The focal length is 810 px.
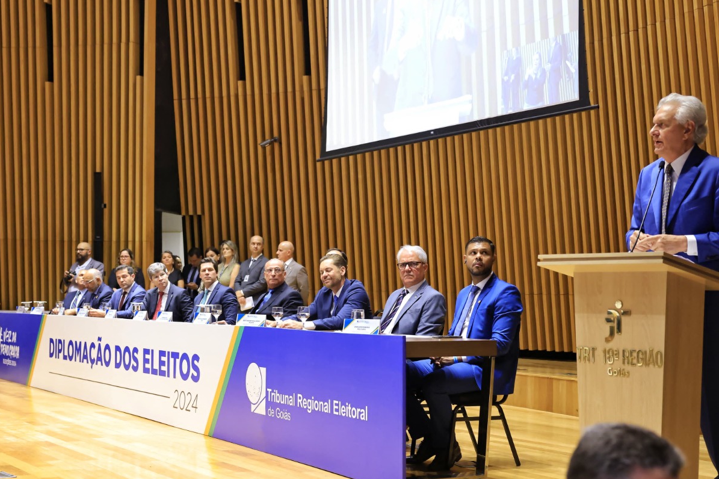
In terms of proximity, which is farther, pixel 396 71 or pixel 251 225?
pixel 251 225

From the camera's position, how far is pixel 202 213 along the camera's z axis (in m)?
9.94

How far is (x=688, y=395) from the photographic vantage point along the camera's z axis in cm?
232

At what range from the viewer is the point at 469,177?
7.63 m

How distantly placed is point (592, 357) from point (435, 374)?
122 centimetres

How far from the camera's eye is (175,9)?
32.9 feet

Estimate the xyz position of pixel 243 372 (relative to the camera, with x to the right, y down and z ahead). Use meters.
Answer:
(-0.60, 0.69, 4.17)

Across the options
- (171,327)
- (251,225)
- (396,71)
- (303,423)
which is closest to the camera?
(303,423)

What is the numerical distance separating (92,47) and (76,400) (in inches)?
214

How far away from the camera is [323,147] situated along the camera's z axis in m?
7.67

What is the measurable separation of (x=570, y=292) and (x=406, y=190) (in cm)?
202

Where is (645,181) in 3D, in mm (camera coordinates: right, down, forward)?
(923, -187, 2629)

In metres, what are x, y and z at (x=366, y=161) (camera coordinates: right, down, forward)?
(0.08, -0.81, 8.51)

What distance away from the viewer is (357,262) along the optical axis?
863cm

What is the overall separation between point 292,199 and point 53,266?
127 inches

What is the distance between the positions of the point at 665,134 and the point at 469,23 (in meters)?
4.15

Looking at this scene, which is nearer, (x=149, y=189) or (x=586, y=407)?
(x=586, y=407)

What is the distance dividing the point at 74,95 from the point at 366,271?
4.42m

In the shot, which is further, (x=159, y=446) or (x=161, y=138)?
(x=161, y=138)

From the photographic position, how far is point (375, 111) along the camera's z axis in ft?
23.4

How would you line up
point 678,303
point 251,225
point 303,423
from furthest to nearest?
point 251,225
point 303,423
point 678,303

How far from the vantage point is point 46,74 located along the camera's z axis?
1003cm

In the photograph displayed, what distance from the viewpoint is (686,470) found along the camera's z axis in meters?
2.25
